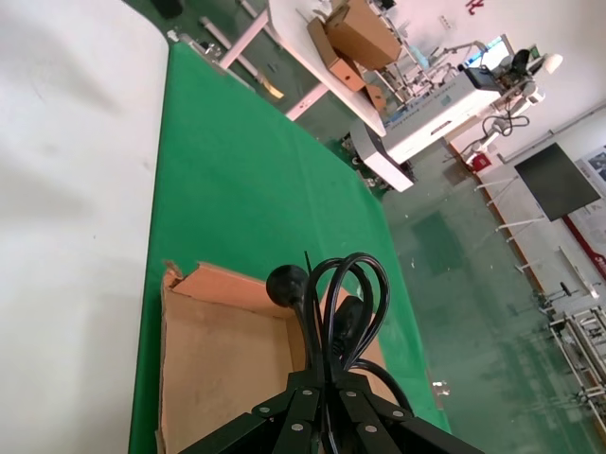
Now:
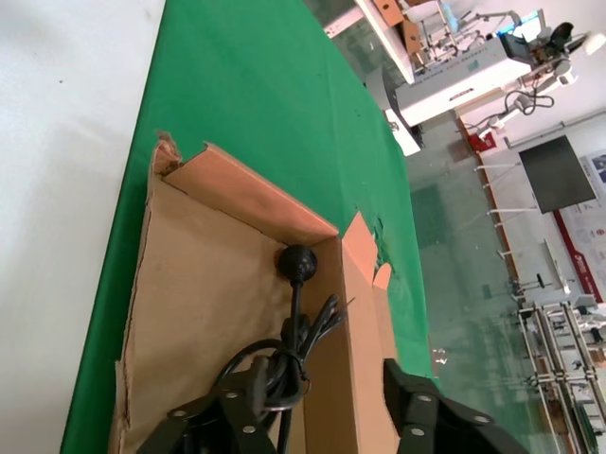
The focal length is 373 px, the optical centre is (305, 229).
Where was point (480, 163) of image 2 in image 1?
[479, 182]
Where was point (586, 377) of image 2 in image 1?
out of view
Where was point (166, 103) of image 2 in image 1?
[167, 229]
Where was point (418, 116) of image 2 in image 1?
[405, 153]
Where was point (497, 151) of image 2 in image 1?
[493, 168]
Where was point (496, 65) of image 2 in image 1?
[467, 97]
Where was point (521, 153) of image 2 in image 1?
[516, 167]
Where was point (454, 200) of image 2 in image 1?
[459, 223]
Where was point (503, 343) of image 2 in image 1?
[541, 361]
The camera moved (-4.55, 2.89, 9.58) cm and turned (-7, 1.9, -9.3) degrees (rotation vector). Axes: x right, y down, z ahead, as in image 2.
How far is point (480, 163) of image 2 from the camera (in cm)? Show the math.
Match in image 1: (479, 182)
Lens distortion: small
Corrected for the turn = (479, 182) rotated by (7, -1.9, 9.3) degrees = (476, 164)
Parallax in x = 476 - 480 = -4 px, too small to triangulate
Estimated depth ~ 740.1 cm
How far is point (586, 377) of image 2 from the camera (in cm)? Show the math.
Match in image 1: out of view, so can't triangulate
Estimated depth ~ 527.6 cm
